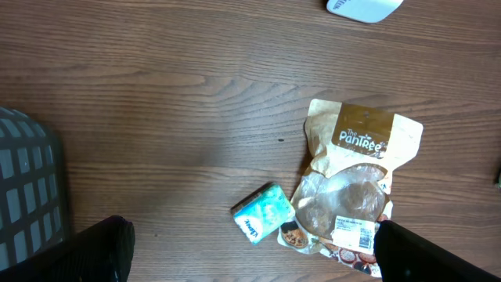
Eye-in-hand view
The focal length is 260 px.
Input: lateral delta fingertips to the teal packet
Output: Right: 1.7 centimetres.
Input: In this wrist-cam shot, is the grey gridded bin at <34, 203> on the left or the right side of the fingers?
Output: Left.
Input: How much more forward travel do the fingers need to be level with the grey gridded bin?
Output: 11.3 centimetres.
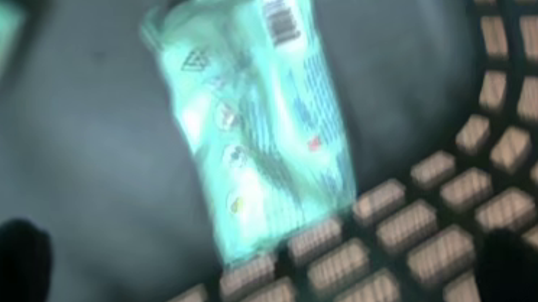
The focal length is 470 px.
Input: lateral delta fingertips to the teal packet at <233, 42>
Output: Left: 1.1 centimetres.
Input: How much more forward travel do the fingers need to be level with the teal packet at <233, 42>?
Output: 12.1 centimetres.
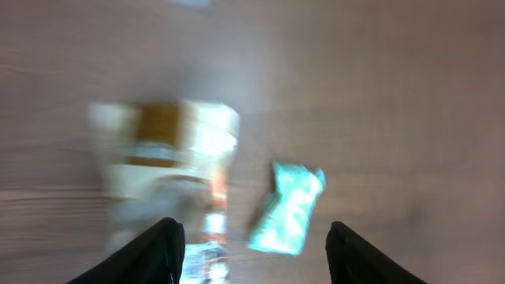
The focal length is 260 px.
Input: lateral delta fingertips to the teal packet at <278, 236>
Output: Right: 3.2 centimetres.
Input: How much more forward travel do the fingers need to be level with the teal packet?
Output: 18.0 centimetres.
